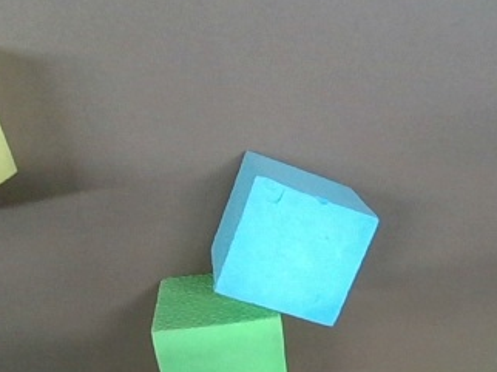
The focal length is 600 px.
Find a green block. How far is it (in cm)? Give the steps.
Location: (219, 346)
Endpoints: (158, 358), (283, 341)
Size in the image = sqrt((283 - 158)**2 + (358 - 341)**2) = 126 px
Real size ~ 5.8 cm
Depth = focal length * real size / size in the image = 600 * 5.8 / 126 = 27.6 cm
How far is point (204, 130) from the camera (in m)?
0.31
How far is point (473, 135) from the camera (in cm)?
33.4
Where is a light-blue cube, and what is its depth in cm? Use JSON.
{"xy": [294, 232], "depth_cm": 26.9}
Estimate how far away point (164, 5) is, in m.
0.28
